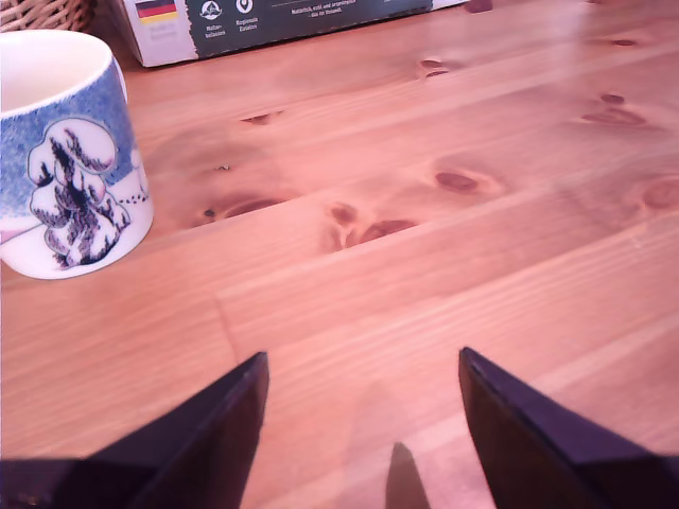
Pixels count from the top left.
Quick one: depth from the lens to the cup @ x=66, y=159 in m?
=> 0.180 m
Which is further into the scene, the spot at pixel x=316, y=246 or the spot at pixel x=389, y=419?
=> the spot at pixel x=316, y=246
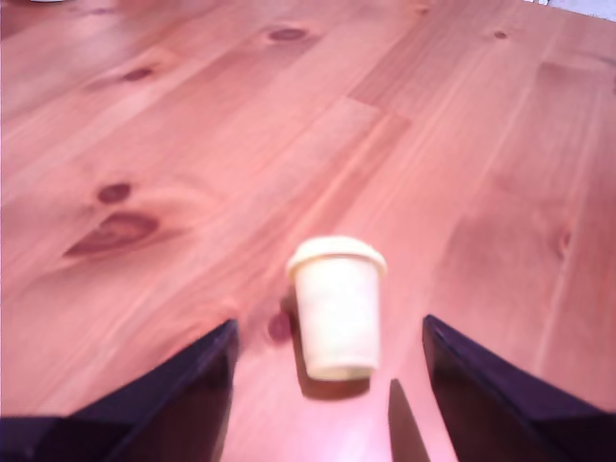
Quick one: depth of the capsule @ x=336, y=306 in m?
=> 0.142 m
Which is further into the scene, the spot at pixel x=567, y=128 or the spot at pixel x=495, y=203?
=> the spot at pixel x=567, y=128
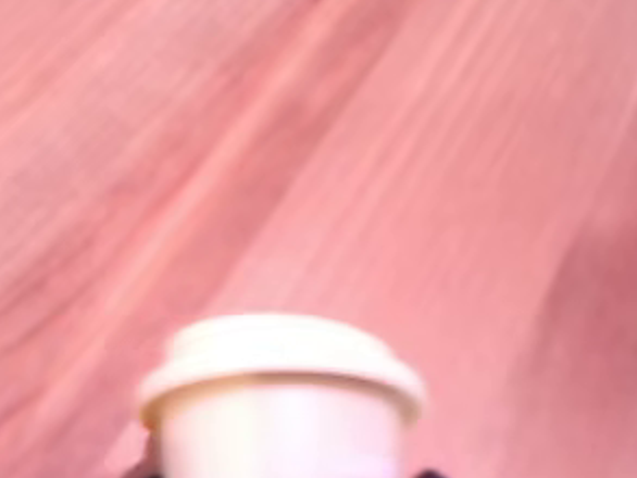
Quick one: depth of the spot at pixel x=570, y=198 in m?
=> 0.178 m
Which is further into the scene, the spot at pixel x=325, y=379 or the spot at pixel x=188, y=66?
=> the spot at pixel x=188, y=66
